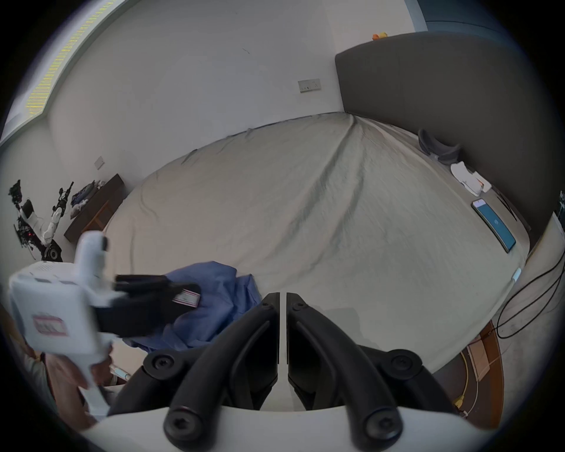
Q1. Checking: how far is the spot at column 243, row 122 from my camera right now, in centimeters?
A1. 114.9cm.

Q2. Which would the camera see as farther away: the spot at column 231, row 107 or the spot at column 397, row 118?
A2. The spot at column 231, row 107.

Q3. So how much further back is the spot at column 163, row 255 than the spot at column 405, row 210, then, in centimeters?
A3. 8.5cm.

